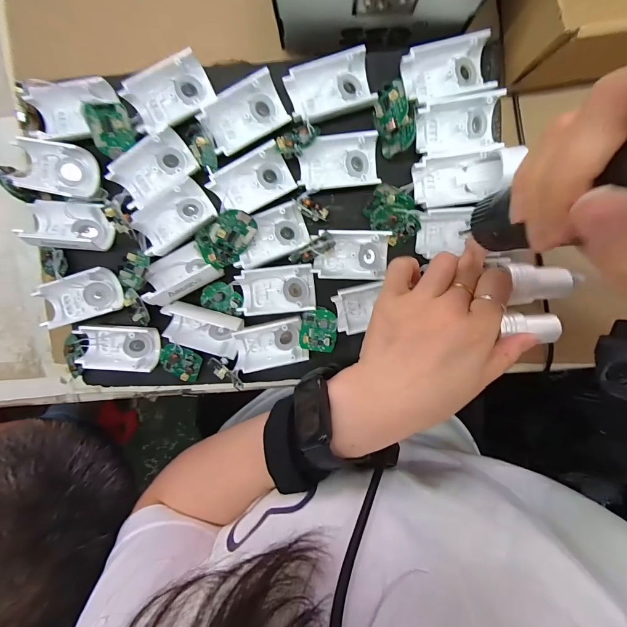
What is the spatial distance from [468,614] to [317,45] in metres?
0.362

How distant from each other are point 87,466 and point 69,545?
0.181 feet

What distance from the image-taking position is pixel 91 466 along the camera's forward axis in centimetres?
28.3

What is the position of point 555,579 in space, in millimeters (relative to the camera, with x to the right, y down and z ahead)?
(129, 143, 187)

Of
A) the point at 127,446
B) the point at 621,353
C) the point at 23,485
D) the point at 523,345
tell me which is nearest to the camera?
the point at 621,353

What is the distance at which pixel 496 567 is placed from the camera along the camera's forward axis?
198 mm

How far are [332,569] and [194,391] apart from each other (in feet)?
0.604

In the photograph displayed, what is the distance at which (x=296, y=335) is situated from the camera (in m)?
0.279

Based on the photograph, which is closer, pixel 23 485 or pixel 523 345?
pixel 523 345

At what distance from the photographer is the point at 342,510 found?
210 millimetres

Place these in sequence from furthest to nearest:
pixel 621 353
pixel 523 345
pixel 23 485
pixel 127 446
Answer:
pixel 127 446 → pixel 23 485 → pixel 523 345 → pixel 621 353

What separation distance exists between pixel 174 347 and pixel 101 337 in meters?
0.063

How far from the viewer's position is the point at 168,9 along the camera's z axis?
29.2 centimetres

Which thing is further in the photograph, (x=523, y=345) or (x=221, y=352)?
(x=221, y=352)

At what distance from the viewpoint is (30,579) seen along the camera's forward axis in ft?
0.741

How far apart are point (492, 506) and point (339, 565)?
10.8 cm

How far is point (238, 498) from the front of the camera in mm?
257

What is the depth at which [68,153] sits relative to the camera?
0.801 ft

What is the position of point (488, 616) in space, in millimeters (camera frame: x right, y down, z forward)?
(91, 158, 182)

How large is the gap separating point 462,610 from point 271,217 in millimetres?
268

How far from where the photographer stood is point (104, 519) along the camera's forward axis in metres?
0.263

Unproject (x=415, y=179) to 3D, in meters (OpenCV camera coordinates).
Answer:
(0.075, -0.099, 0.258)

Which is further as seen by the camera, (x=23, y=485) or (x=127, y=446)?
(x=127, y=446)
